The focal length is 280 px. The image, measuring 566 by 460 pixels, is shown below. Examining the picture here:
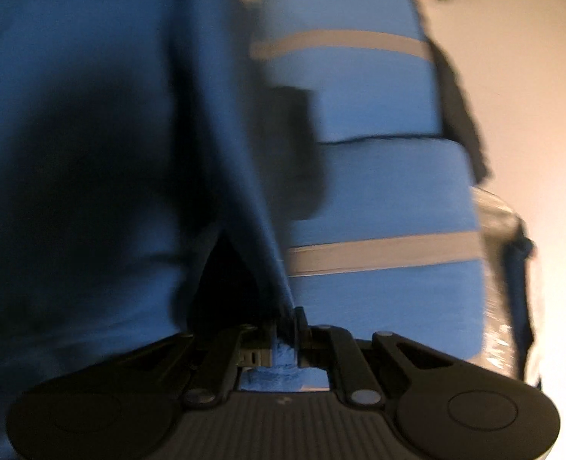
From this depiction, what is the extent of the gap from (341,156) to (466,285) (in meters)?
0.291

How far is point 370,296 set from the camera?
1.287 feet

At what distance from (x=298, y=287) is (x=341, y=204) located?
141mm

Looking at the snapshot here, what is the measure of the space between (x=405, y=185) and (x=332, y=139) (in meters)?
0.141

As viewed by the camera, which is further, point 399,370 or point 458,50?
point 458,50

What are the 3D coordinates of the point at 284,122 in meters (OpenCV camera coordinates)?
(0.002, -0.153, 0.382)

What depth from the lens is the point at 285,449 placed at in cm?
3.9

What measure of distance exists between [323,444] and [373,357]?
0.046 m

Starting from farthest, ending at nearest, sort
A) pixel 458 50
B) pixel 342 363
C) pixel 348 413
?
pixel 458 50 → pixel 342 363 → pixel 348 413

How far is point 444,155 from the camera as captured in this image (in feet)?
1.335

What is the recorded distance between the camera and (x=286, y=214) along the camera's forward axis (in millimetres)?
379

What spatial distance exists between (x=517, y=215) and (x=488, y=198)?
92 millimetres

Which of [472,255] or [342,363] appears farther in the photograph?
[472,255]

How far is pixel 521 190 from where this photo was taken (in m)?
0.567

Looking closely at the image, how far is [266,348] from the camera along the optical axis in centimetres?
9.3

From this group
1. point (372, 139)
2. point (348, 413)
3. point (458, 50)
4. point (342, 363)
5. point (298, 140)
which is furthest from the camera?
point (458, 50)

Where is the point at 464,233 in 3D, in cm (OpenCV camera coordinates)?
(29.3, 0.1, 38.9)

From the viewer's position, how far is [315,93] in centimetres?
42.7

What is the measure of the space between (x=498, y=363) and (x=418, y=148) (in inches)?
18.86

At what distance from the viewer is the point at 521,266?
1.279 ft

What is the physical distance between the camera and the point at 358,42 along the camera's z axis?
41.2cm

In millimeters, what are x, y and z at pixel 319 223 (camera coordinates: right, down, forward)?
(54, -10, 421)

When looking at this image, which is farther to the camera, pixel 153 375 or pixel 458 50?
pixel 458 50
